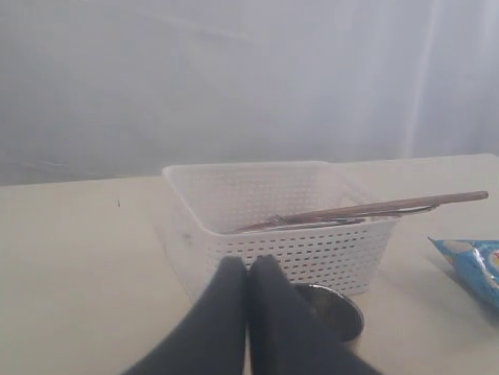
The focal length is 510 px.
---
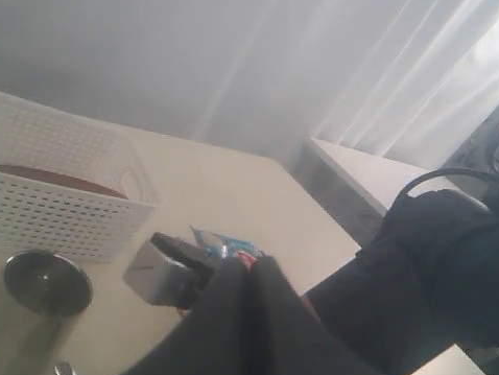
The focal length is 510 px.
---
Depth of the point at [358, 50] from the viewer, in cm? The depth is 152.2 cm.
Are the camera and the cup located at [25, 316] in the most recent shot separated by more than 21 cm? Yes
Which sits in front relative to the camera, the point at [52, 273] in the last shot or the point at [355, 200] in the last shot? The point at [52, 273] in the last shot is in front.
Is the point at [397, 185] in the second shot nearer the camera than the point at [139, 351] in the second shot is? No
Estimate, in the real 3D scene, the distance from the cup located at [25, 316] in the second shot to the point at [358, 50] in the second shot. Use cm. They're about 136.4 cm apart.
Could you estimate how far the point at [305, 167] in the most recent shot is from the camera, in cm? The depth is 173.7 cm.
